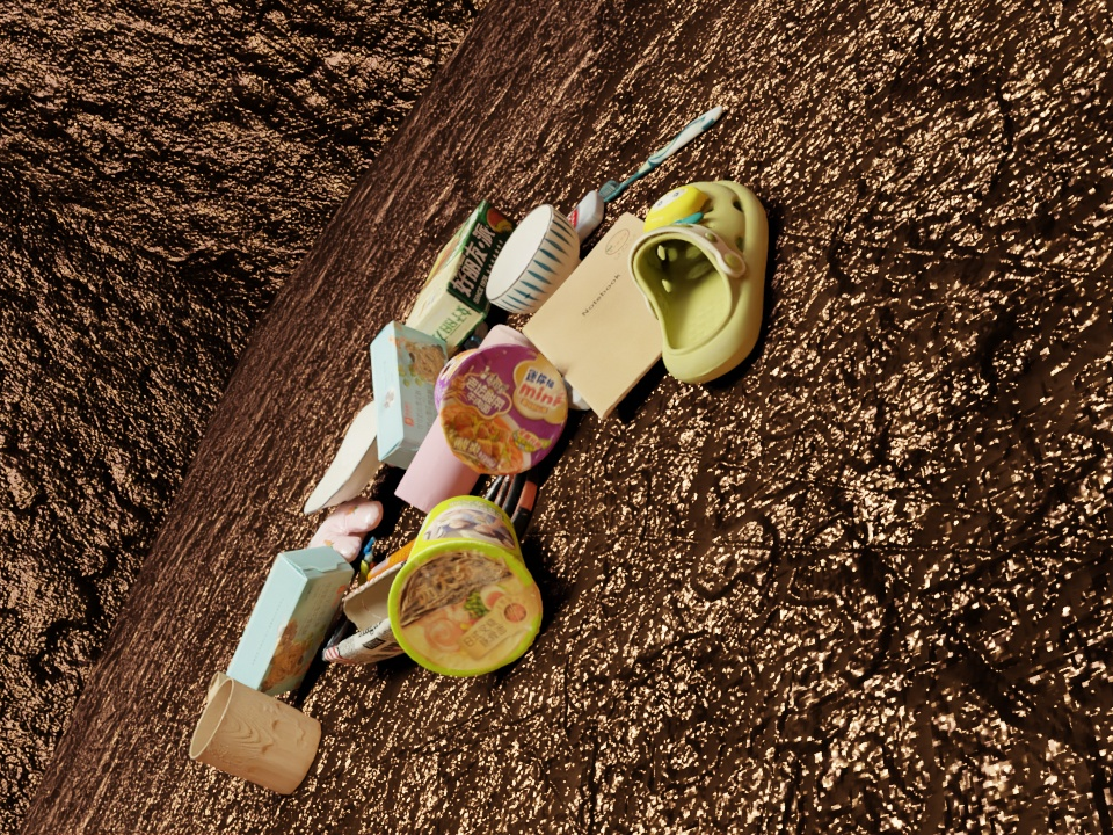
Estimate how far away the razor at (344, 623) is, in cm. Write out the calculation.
Opposite edges: (371, 535), (341, 663)
Real size across the view ≈ 14.3 cm
Size in pixels = √((371 − 341)² + (663 − 535)²) = 131 px
Focal length ≈ 1060 px
Depth = focal length × real size ÷ size in pixels = 1060 × 14.3 ÷ 131 = 115.7 cm
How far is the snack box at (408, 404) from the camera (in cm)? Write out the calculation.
Opposite edges: (411, 328), (388, 465)
Real size across the view ≈ 15.4 cm
Size in pixels = √((411 − 388)² + (465 − 328)²) = 139 px
Depth = focal length × real size ÷ size in pixels = 1060 × 15.4 ÷ 139 = 117.4 cm
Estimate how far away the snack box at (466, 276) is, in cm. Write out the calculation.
Opposite edges: (500, 212), (435, 337)
Real size across the view ≈ 17.5 cm
Size in pixels = √((500 − 435)² + (337 − 212)²) = 141 px
Depth = focal length × real size ÷ size in pixels = 1060 × 17.5 ÷ 141 = 131.6 cm
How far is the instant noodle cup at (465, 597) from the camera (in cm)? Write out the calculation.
Opposite edges: (465, 496), (465, 677)
Real size across the view ≈ 14.0 cm
Size in pixels = 677 − 496 = 181 px
Depth = focal length × real size ÷ size in pixels = 1060 × 14.0 ÷ 181 = 82.0 cm
